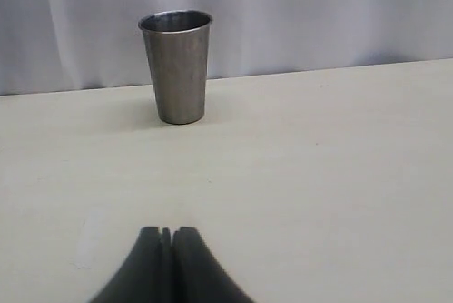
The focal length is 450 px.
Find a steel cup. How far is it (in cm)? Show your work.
Position in the image: (179, 65)
Endpoints: (175, 10), (175, 124)
Span in pixels = 124 - 10 = 114 px
Real span ≈ 14.3 cm
Distance = focal length · real span / span in pixels = 450 · 14.3 / 114 = 56.4 cm
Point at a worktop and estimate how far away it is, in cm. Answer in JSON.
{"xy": [340, 191], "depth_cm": 43.1}
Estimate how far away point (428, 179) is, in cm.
43.4
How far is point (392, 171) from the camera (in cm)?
45.1
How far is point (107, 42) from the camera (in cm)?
65.5
